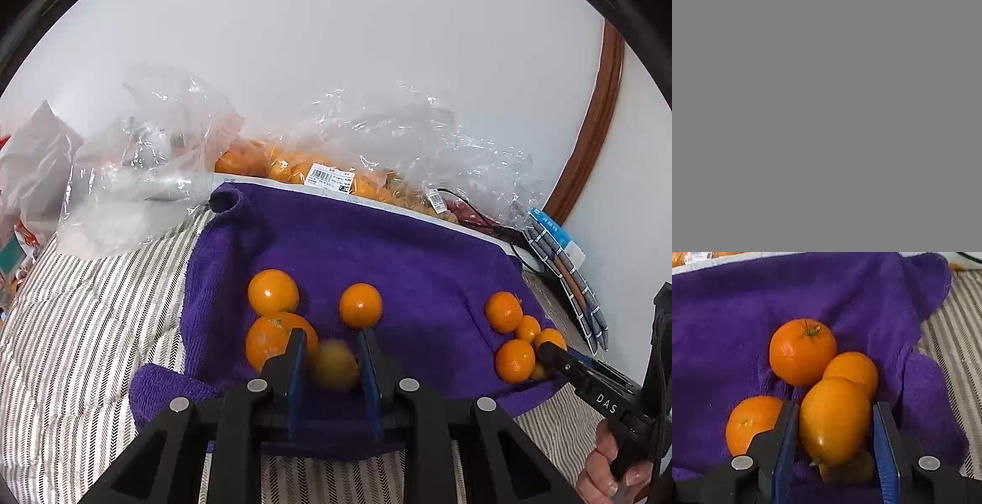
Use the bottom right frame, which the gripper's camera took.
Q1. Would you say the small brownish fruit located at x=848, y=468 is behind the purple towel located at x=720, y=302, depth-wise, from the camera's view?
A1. No.

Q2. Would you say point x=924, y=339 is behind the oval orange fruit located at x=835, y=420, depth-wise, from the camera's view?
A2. Yes.

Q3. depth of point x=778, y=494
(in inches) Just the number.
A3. 3.0

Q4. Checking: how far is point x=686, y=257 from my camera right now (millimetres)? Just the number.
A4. 327

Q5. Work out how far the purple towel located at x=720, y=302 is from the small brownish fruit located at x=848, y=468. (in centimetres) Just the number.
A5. 21.5

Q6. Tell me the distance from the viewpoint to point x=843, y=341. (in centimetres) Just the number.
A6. 19.5

